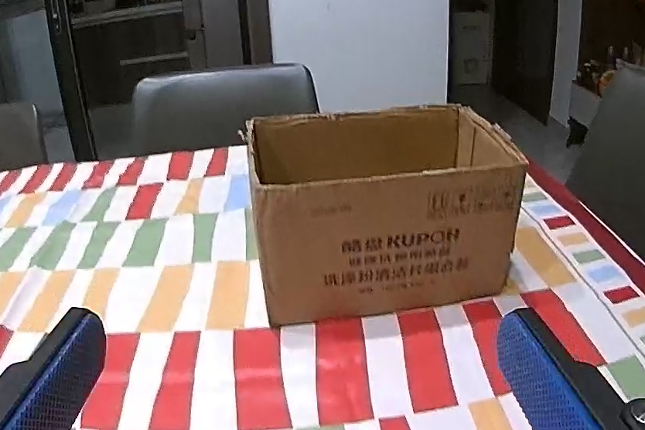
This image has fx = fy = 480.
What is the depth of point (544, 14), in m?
2.670
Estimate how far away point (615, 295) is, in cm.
40.8
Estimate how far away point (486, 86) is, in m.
3.568
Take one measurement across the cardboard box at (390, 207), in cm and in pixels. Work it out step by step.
True size ≈ 20.3 cm
Edge pixels: (383, 111), (399, 310)
Size in pixels = √((399 - 383)² + (310 - 111)²) = 200 px
